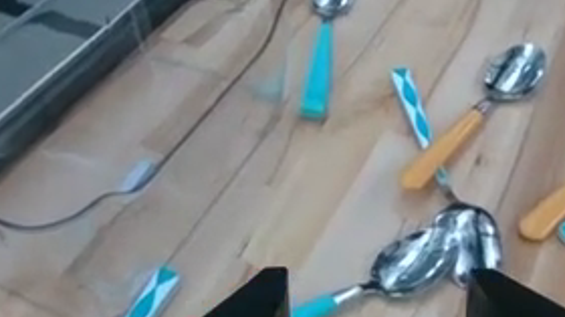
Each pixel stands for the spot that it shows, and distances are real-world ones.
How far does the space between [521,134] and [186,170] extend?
24.7cm

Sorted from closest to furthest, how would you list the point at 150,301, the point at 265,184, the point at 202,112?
the point at 150,301
the point at 265,184
the point at 202,112

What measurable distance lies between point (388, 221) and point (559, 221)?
4.41 inches

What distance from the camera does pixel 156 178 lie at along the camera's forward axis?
1.513ft

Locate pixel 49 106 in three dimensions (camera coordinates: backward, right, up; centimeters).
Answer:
(-50.4, -17.5, 3.9)

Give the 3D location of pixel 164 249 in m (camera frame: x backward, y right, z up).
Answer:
(-0.419, -0.074, -0.058)

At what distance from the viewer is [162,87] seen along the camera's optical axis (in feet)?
1.738

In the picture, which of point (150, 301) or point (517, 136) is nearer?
point (150, 301)

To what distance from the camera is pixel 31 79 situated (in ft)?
1.727

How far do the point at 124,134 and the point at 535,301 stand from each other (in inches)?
17.13

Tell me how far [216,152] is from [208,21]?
0.164m

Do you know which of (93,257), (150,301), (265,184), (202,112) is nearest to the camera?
(150,301)

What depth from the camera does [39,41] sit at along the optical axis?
0.545m

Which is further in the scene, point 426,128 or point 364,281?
point 426,128

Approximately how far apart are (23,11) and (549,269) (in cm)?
206.5

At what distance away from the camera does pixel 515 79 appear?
0.504m

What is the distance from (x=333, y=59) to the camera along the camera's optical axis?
21.50 inches

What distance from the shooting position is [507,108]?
499 millimetres

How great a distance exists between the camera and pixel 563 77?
0.521 metres

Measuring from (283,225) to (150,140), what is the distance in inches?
5.03

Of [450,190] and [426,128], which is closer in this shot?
[450,190]

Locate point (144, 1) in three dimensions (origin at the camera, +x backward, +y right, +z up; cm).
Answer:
(-58.8, -12.1, 13.8)

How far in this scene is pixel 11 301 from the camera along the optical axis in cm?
39.7
